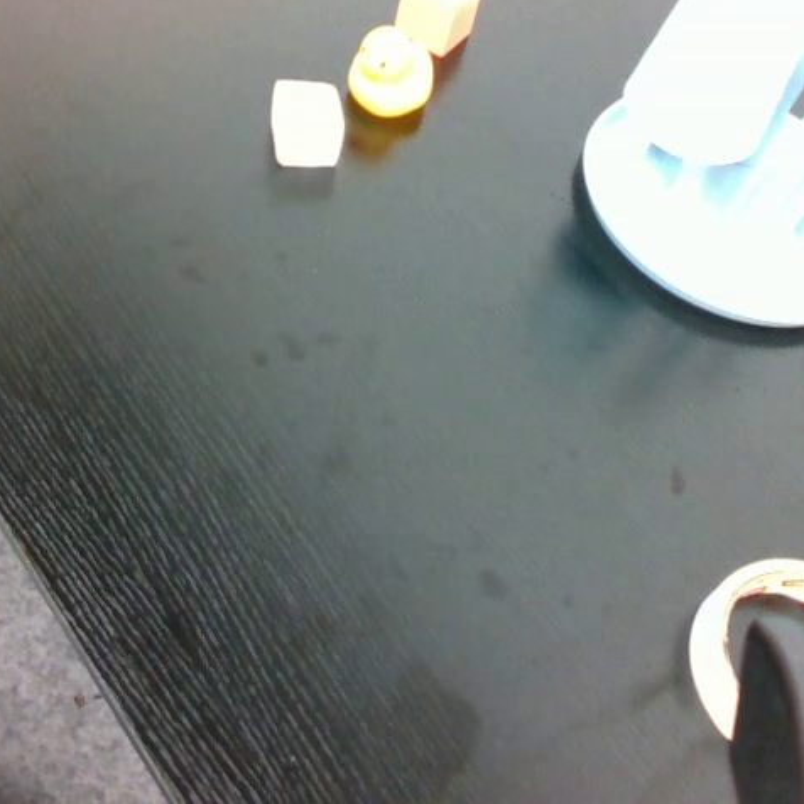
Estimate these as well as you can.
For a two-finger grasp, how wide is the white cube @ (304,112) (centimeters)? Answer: 4 cm, roughly.
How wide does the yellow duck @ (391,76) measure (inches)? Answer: Around 2 in, I'd say.
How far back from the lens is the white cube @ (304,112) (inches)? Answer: About 22 in from the camera.
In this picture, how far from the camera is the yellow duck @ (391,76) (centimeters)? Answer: About 60 cm from the camera.
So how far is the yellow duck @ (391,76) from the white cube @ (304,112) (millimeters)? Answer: It comes to 63 mm.
